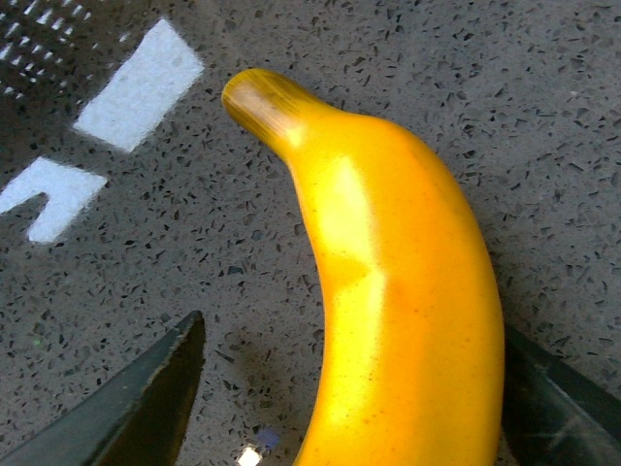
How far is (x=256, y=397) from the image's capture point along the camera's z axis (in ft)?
0.348

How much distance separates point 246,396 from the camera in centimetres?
10.6

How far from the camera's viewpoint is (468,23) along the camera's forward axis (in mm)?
107

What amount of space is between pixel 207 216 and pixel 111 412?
0.193 ft

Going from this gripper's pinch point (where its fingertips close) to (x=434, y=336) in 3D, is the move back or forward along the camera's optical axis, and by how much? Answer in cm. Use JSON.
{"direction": "back", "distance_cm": 3.3}

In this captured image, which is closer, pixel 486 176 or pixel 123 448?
pixel 123 448

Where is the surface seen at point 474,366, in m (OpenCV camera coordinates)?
(0.029, 0.023, 0.068)

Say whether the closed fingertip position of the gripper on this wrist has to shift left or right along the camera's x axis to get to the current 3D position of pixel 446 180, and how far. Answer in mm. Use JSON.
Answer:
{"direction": "right", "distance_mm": 20}

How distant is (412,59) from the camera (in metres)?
0.108

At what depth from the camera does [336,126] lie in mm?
86

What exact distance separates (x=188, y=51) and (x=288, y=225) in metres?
0.061

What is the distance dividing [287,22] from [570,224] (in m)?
0.097

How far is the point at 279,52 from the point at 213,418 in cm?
10.6

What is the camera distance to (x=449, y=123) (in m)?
0.106

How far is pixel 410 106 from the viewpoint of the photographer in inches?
4.22

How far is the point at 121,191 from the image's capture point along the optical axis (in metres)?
0.114

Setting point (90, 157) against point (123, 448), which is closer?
point (123, 448)

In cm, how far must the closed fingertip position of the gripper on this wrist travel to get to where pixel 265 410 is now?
3.3

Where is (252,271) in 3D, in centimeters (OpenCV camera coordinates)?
(-1.6, 0.9, 10.9)

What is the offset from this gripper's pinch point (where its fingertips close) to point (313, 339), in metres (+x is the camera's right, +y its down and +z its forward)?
(-0.007, 0.005, 0.006)

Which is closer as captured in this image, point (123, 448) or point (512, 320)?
point (123, 448)

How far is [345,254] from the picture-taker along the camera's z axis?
7.6cm

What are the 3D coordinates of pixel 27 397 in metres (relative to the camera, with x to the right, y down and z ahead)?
(-0.083, 0.047, 0.113)

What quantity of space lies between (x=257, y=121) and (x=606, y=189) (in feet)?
0.306

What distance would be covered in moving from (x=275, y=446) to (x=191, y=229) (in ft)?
0.211
